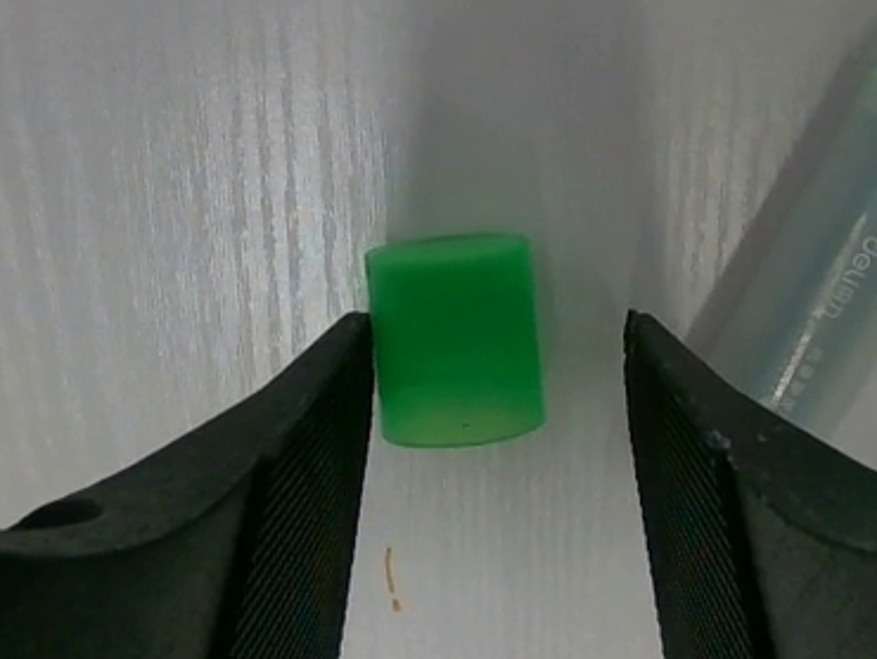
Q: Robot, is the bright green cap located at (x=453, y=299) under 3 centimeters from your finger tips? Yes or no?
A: Yes.
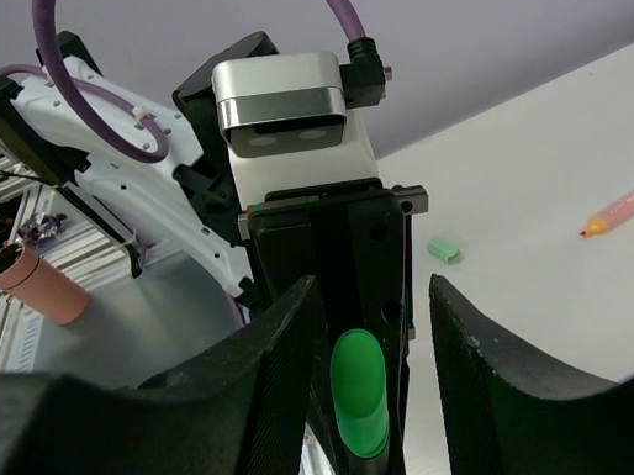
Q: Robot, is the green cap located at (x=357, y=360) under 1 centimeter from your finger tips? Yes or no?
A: No.
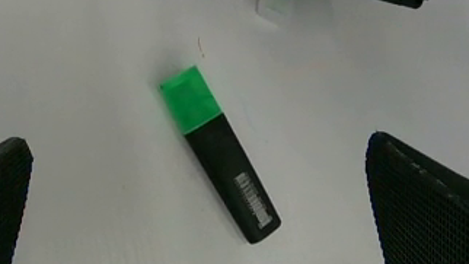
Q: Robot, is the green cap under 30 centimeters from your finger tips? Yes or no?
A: Yes.
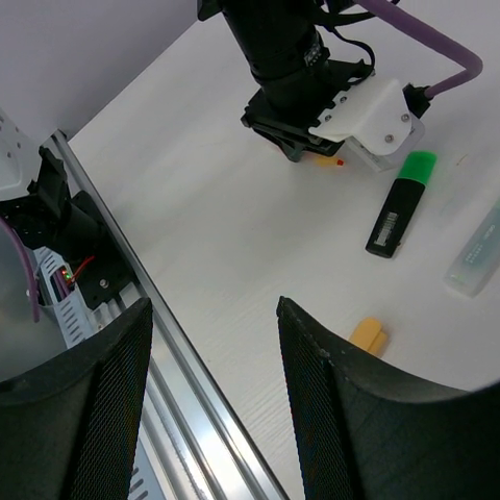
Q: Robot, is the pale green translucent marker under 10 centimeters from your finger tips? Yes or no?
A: No.
